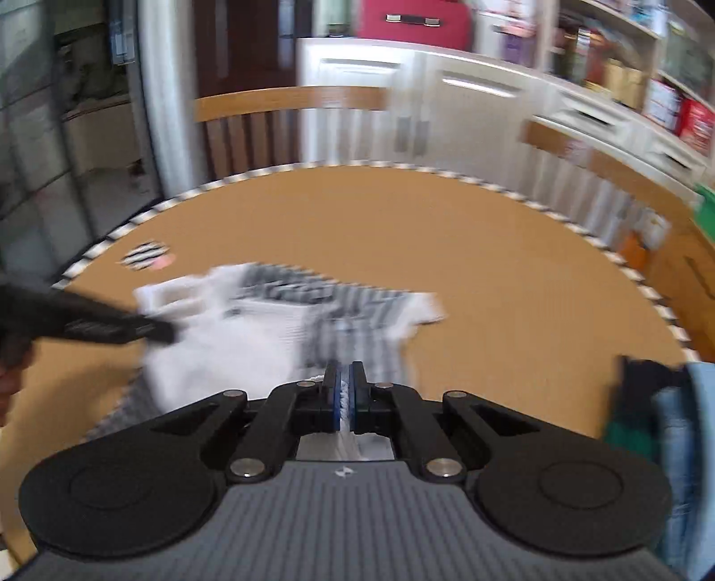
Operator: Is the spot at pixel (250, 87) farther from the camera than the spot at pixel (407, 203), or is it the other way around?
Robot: Measured from the camera, the farther of the spot at pixel (250, 87) and the spot at pixel (407, 203) is the spot at pixel (250, 87).
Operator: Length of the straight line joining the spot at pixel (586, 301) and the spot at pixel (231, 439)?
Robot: The Euclidean distance from the spot at pixel (586, 301) to the spot at pixel (231, 439) measures 0.458 m.
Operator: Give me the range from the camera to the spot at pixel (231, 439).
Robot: From the viewpoint of this photo, the spot at pixel (231, 439) is 0.073 m away.
